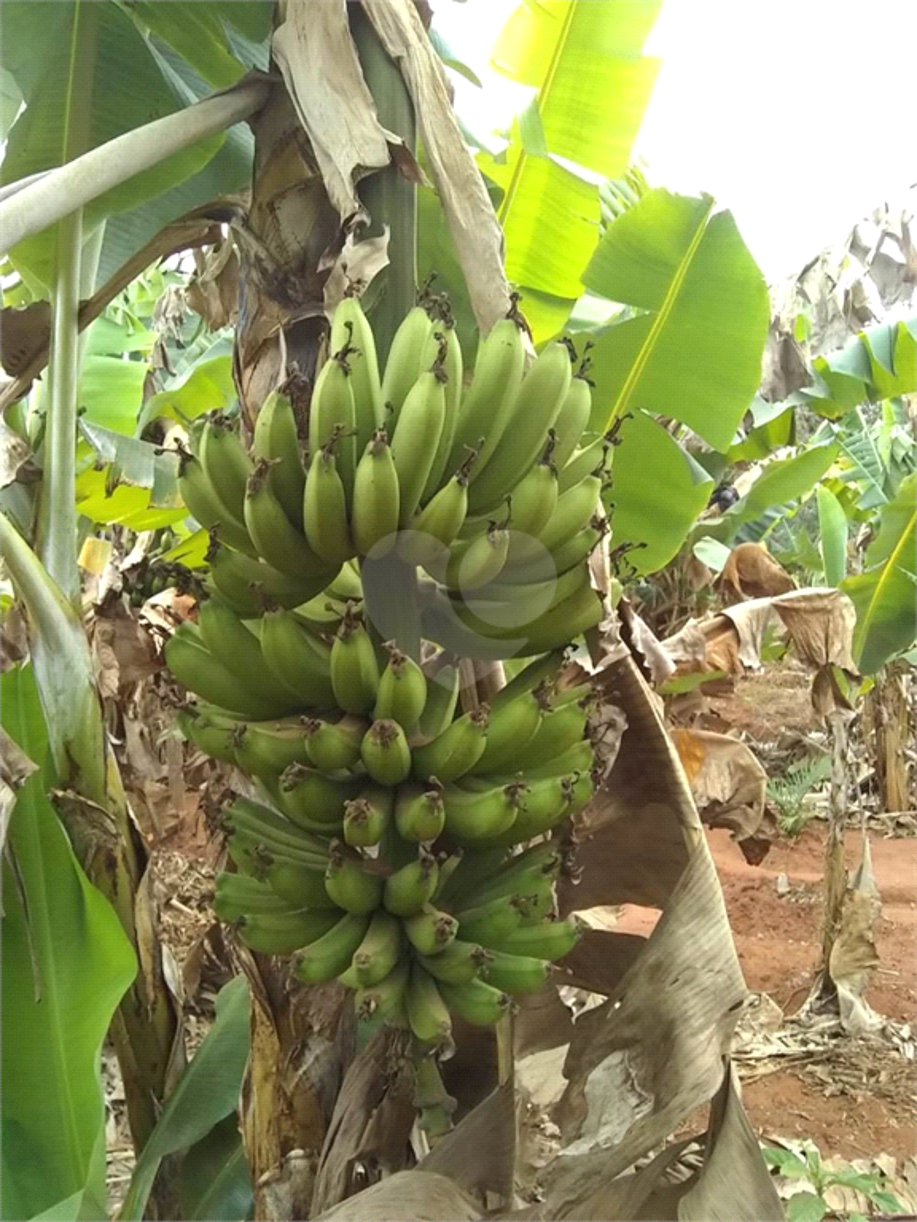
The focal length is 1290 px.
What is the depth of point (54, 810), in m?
1.256
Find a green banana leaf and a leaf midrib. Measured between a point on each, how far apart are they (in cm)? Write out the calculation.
Green banana leaf: at (678, 317), depth ≈ 167.6 cm
Leaf midrib: at (661, 317), depth ≈ 168.2 cm
Gap in the image plane ≈ 2.2 cm
Depth gap = 168.2 - 167.6 = 0.6 cm
Total distance = sqrt(gap in the image plane^2 + depth gap^2) = sqrt(2.2^2 + 0.6^2) = 2.3 cm
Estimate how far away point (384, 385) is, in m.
1.072
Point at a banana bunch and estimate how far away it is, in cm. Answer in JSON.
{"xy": [408, 836], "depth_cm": 103.0}
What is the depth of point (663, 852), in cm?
121.1
